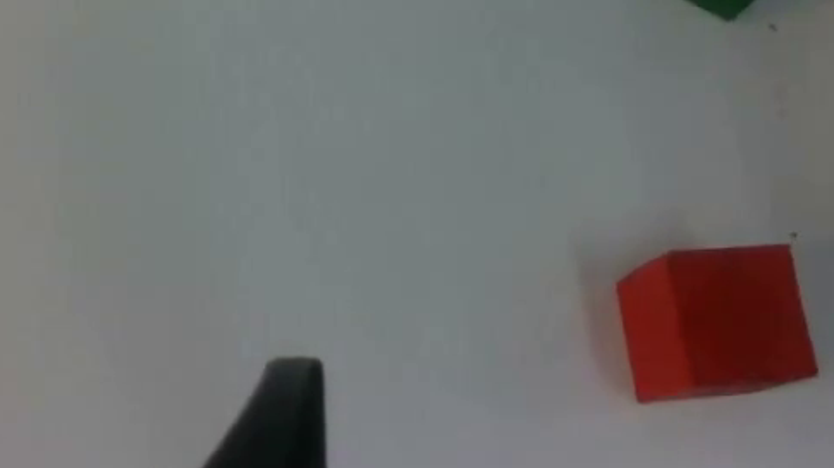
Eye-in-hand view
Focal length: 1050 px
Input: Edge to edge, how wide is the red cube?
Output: 2.7 inches
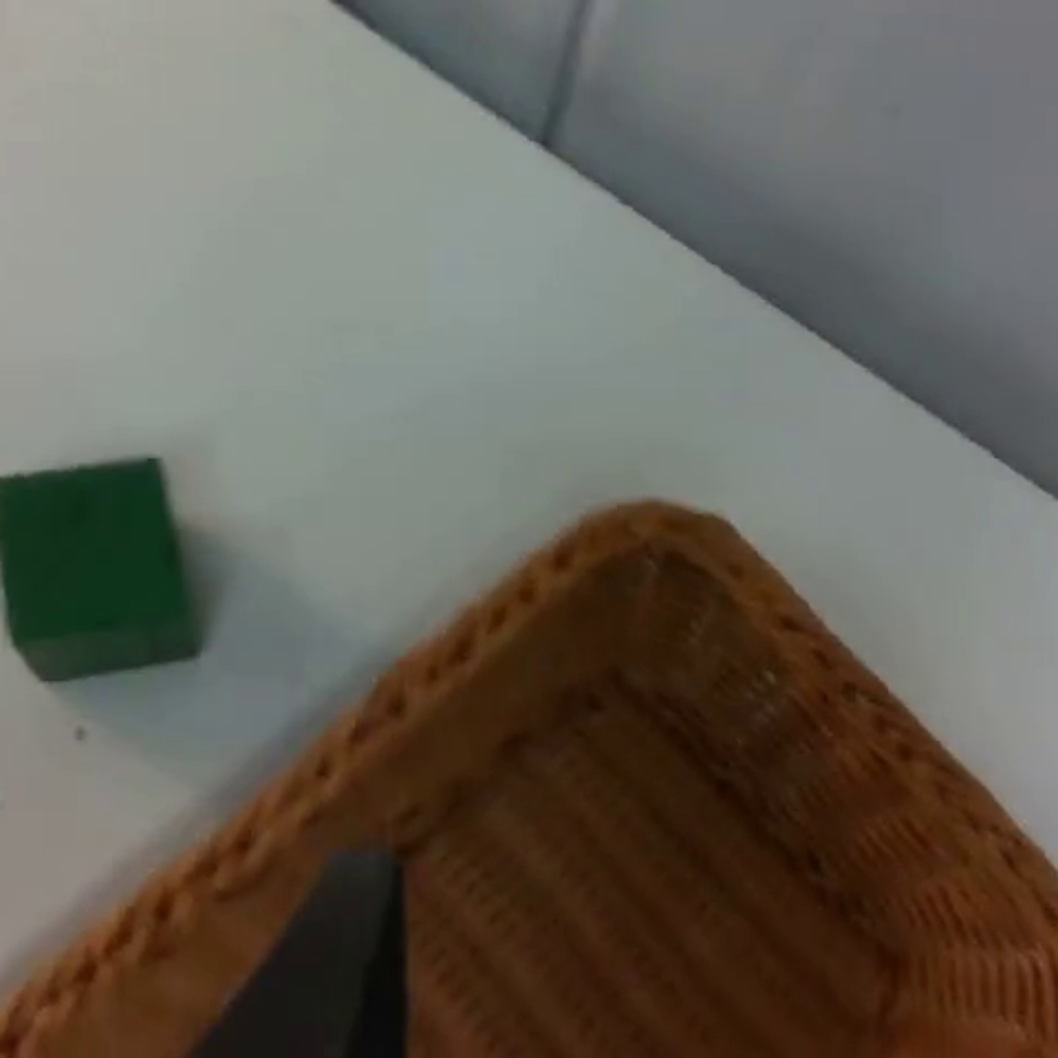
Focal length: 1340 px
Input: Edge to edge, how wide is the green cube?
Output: 1.9 inches
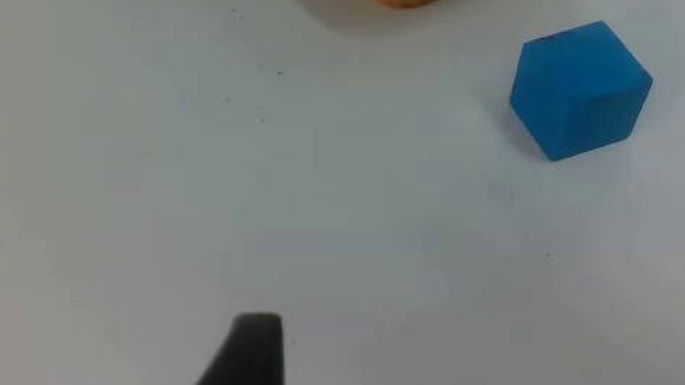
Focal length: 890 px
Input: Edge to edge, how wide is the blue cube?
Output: 3.0 inches
